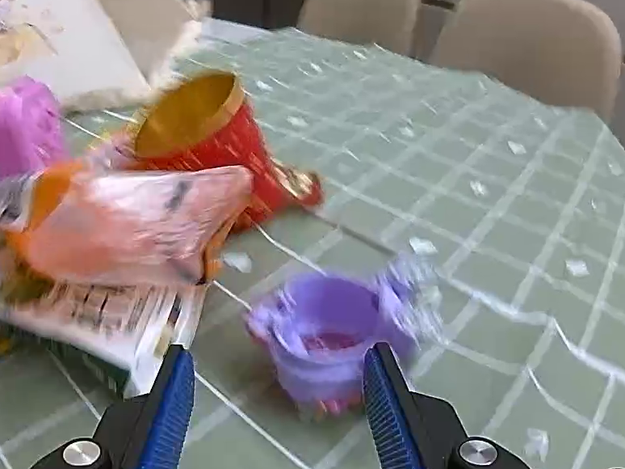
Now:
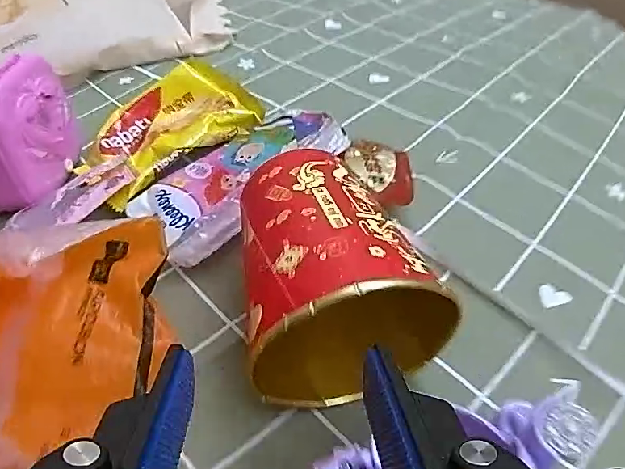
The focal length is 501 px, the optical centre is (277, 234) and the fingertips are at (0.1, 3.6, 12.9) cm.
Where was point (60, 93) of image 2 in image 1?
[57, 113]
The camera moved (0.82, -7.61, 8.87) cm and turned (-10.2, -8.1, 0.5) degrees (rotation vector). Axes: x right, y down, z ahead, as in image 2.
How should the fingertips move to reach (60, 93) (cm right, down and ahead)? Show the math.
Match in image 1: (57, 113)
Lens distortion: large, but it mostly cancels out here
Without the rotation = (57, 113) rotated by (10.2, 8.1, -0.5) degrees = (126, 24)
Shift in y = 24 - 93 = -69 px
Pixels from centre = 24 - 234 = -210 px
Depth = (focal length * move down - pixels from centre * move ahead) / shift = (501 * (-7.61) - (-210) * 8.87) / (-69) = (-3812.61 - (-1862.7)) / (-69) = -1949.91 / (-69) = 28.3 cm
Right of the camera: about -13.6 cm
Down from the camera: about -8.8 cm
From the fingertips = (right, down, depth) - fingertips = (-13.6, -8.8, 28.3) - (0.1, 3.6, 12.9) = (-13.7, -12.4, 15.4) cm
Between the fingers? no
